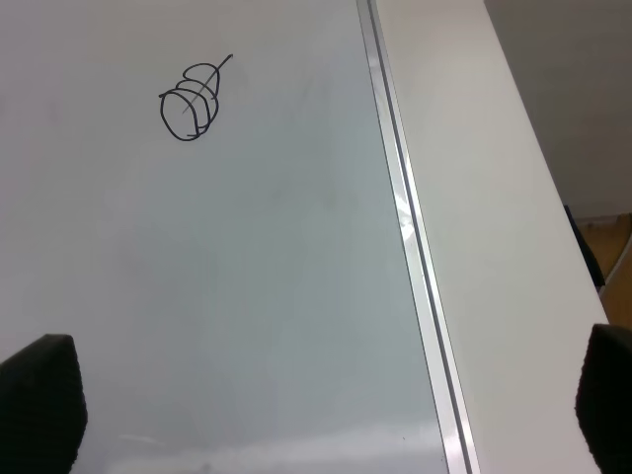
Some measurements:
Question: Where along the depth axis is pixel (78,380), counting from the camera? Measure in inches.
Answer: roughly 4.7 in

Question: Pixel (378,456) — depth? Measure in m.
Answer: roughly 0.337 m

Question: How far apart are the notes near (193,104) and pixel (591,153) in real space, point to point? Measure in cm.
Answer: roughly 62.4 cm

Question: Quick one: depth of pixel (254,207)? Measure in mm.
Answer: roughly 428 mm

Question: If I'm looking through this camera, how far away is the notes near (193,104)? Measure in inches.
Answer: roughly 18.7 in

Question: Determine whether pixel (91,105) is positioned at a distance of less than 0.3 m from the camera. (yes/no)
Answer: no

